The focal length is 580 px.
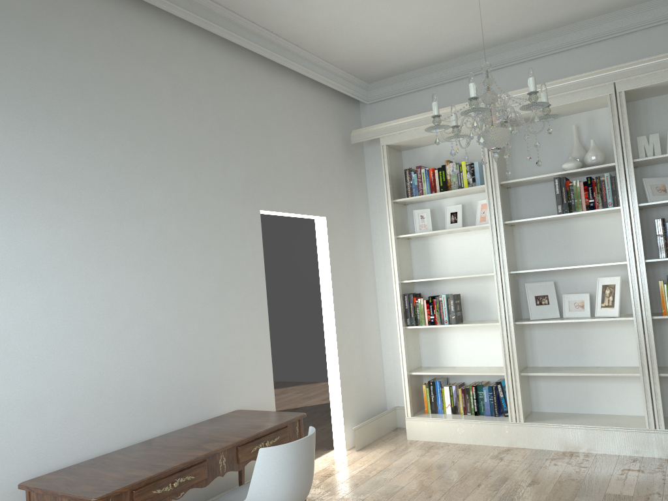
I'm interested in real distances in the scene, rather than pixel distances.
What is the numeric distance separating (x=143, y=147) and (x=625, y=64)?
3.38 metres

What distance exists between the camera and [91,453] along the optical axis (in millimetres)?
2909

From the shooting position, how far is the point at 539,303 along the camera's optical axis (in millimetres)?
4714

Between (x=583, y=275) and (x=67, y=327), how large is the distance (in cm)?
381

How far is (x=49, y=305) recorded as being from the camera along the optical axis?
2.81 metres

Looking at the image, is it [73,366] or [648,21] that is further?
[648,21]

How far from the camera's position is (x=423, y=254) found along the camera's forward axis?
17.8ft

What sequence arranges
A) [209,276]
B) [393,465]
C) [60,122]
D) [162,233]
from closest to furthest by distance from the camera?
[60,122] < [162,233] < [209,276] < [393,465]

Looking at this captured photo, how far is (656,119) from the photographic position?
443 centimetres

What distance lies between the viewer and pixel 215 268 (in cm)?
381

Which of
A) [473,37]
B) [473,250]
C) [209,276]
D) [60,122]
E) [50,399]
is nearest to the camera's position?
[50,399]

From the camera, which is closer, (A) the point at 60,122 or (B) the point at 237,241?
(A) the point at 60,122

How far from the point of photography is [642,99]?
4.48m

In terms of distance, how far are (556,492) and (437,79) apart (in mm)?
3555

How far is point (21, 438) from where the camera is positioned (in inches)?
103

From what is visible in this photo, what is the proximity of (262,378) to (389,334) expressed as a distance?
1844mm

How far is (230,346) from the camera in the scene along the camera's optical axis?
12.6 feet

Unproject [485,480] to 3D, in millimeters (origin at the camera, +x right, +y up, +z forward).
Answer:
(1026, -1556, 3915)

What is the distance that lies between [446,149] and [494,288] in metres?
1.34

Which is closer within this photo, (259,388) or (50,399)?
(50,399)

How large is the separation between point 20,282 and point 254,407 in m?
1.83

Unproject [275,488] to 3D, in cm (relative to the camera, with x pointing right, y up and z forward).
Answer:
(-26, -106, 257)

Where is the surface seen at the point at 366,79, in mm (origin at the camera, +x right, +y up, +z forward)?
(315, 1637, 5531)
